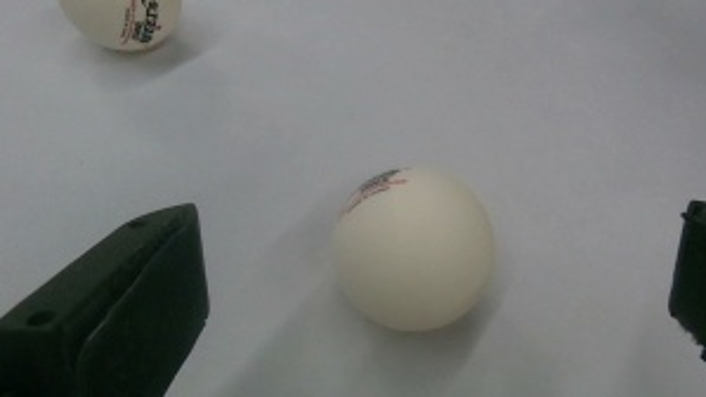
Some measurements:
### Determine whether the white ball at 414,244 is wider than 0.017 m. Write 1 for yes and 0 for no.
1

### How far does the white ball at 414,244 lie from the point of view of this shot, in metres? A rough figure will do. Use a full sentence.
The scene depth at the white ball at 414,244 is 0.11 m.

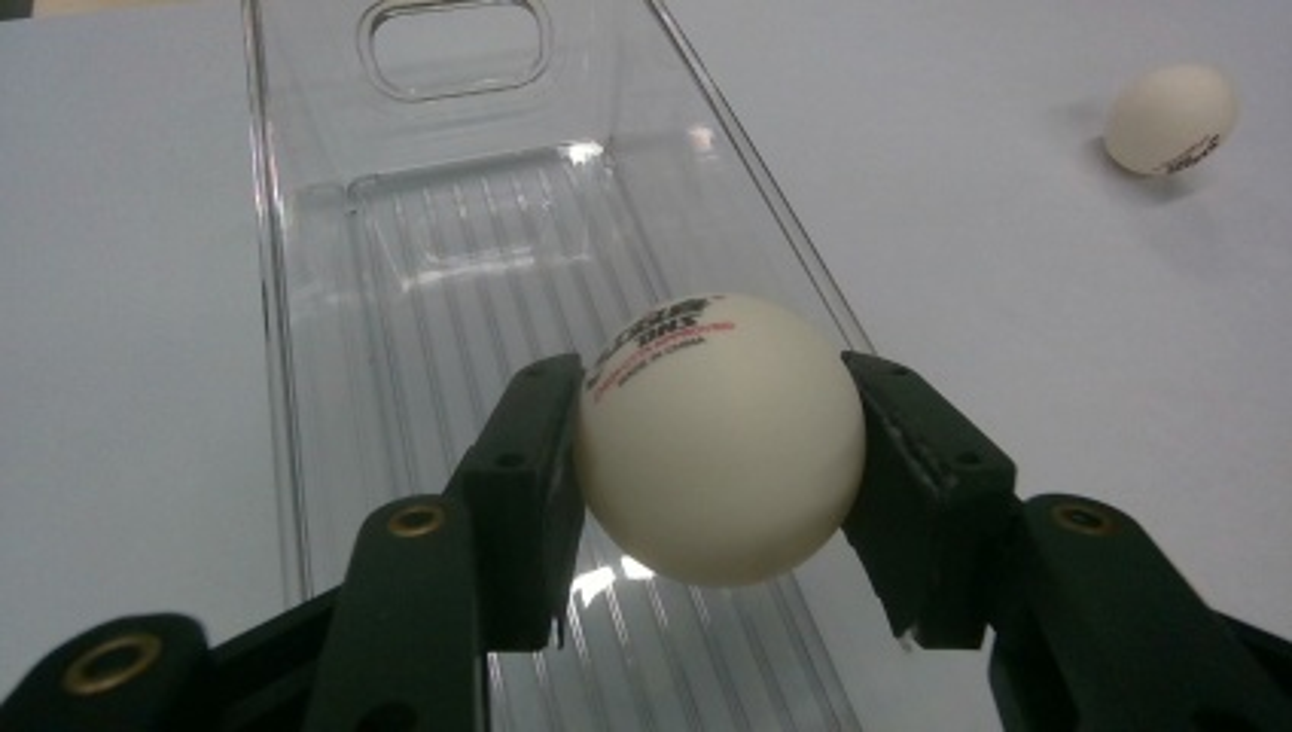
### How far does the white ball at 720,443 lie from the point of view of this shot, in metres? A rough figure will do. Use a full sentence.
The scene depth at the white ball at 720,443 is 0.07 m.

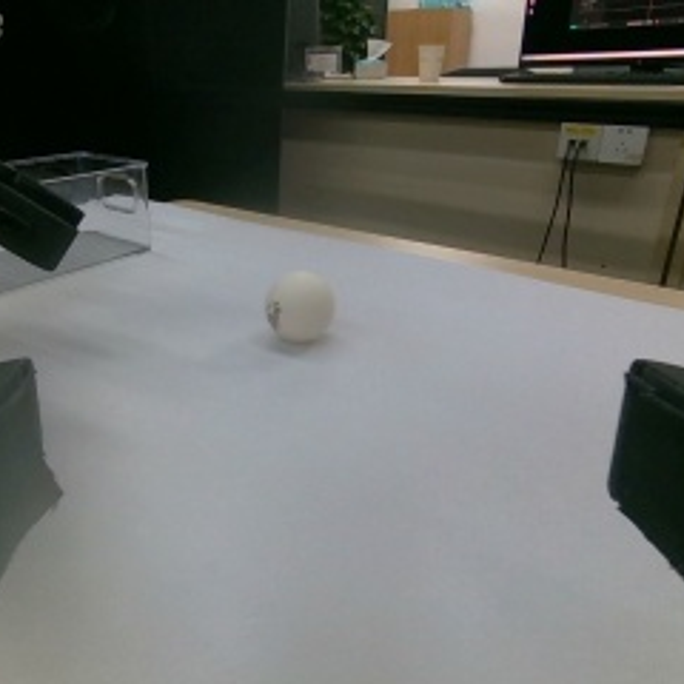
### How far does the box at 101,180 lie from the point of view of this shot, in metres? A rough figure will do. Tell me briefly.
The scene depth at the box at 101,180 is 0.47 m.

